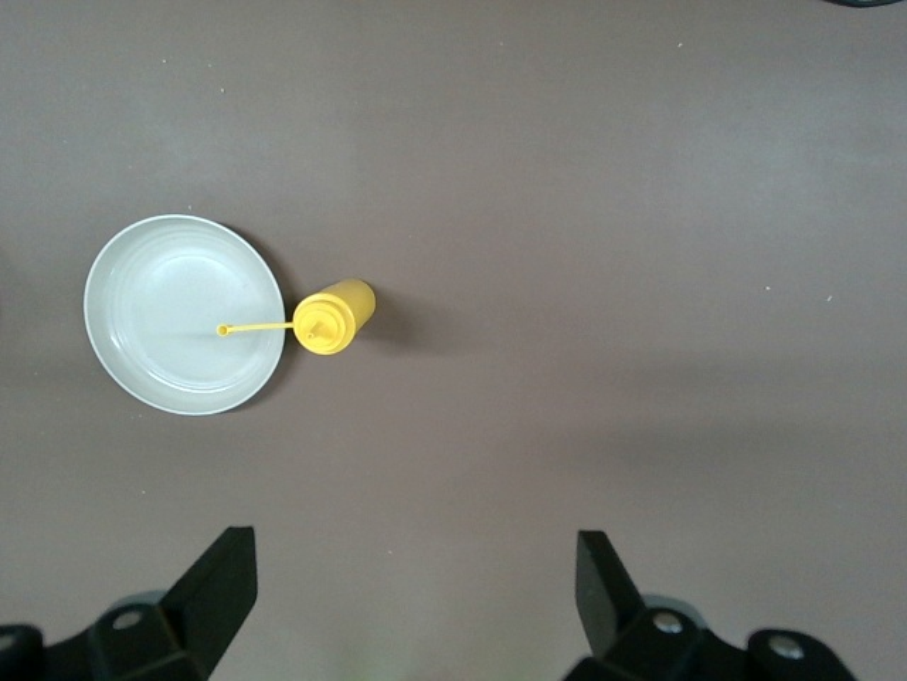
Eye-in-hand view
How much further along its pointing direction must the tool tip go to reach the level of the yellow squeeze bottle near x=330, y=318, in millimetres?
249 millimetres

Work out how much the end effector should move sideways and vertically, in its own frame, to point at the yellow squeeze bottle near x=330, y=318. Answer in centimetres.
left by 8.0 centimetres; up by 4.9 centimetres

